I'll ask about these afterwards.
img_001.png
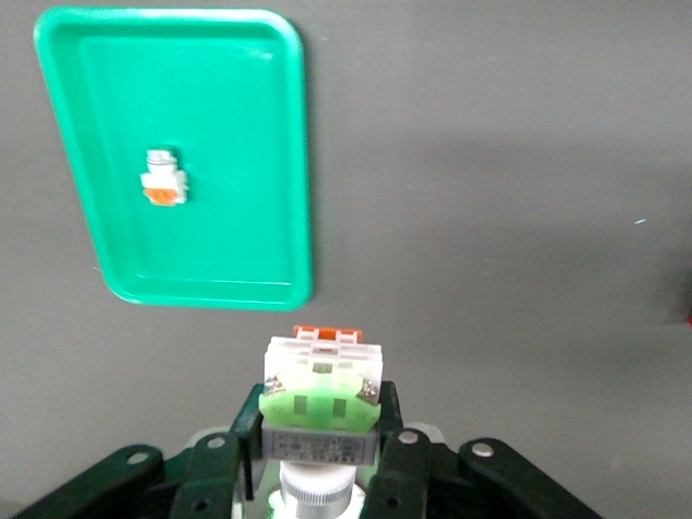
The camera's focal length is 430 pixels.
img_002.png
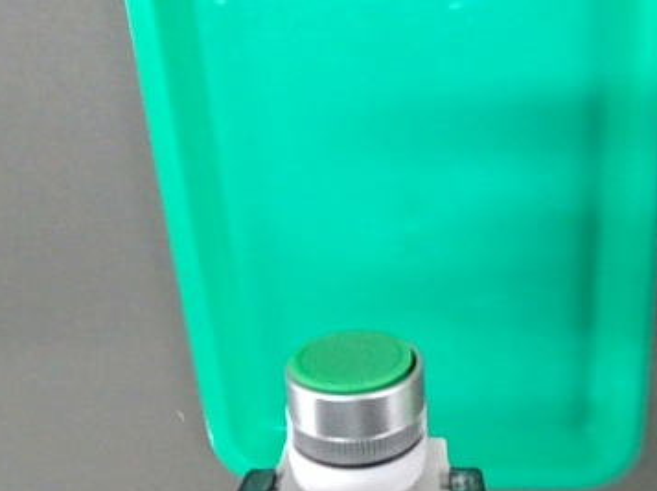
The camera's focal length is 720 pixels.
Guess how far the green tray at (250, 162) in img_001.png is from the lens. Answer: 0.483 m
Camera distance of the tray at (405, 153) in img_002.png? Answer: 0.388 m
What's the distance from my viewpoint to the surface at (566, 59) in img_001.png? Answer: 0.410 m
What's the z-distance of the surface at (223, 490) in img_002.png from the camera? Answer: 0.497 m
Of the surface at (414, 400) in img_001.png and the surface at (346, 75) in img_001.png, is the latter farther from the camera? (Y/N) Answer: N
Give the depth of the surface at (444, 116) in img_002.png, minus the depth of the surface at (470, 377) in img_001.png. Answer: -0.216 m
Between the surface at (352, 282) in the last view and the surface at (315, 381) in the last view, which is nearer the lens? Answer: The surface at (315, 381) in the last view
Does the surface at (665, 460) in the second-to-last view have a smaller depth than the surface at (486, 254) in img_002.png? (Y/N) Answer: N
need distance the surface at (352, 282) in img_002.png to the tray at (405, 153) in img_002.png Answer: 0.084 m
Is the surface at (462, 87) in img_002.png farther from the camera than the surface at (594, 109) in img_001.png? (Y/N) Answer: N
